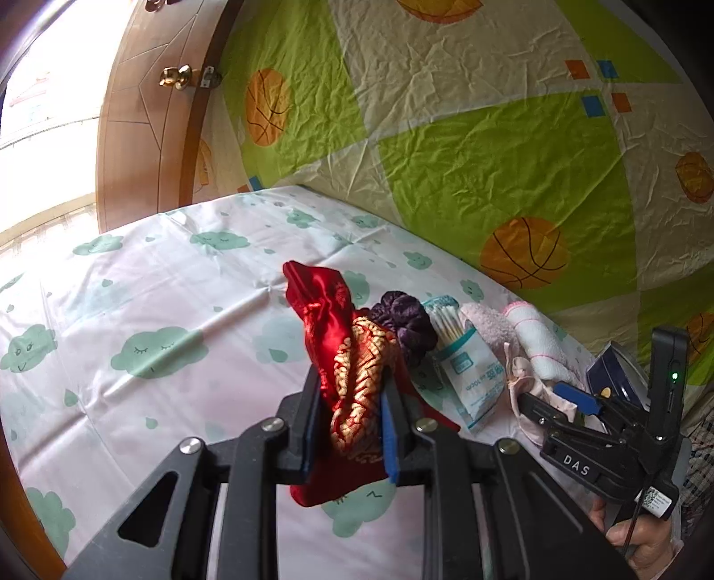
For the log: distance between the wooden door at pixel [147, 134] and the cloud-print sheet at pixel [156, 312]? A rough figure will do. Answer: 708 mm
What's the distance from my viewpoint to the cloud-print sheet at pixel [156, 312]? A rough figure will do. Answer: 169 mm
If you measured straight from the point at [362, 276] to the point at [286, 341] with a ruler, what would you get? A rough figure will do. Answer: 135 mm
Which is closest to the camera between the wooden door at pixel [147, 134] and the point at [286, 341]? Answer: The point at [286, 341]
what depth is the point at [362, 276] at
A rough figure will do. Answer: 302 mm
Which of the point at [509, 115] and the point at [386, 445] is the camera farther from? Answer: The point at [509, 115]
